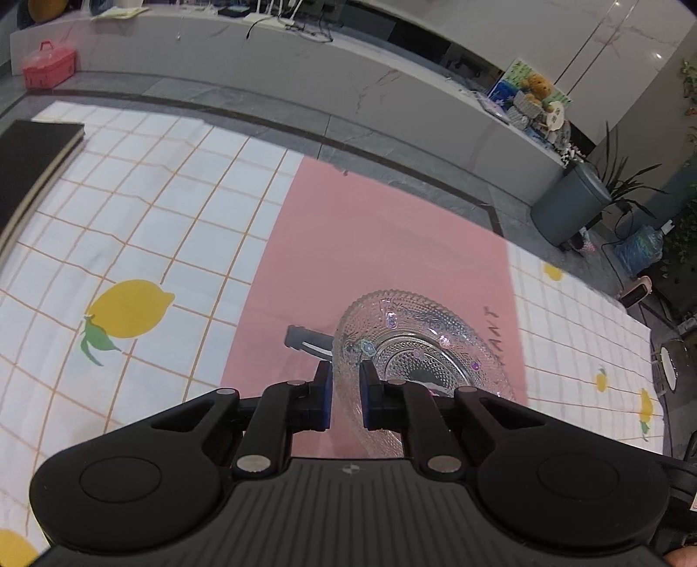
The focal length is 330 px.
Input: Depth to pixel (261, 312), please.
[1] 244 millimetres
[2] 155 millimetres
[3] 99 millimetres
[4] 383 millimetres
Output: 1
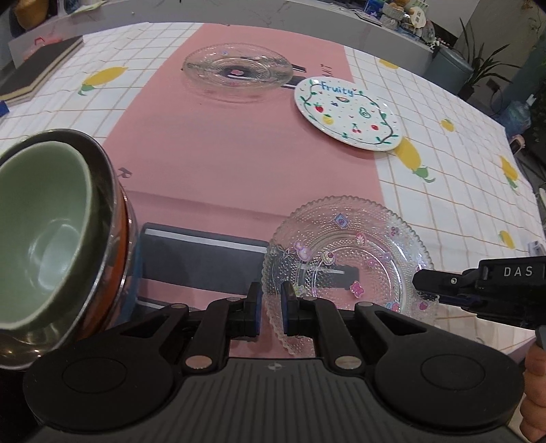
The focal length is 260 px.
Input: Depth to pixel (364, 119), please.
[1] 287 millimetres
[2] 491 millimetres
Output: 1
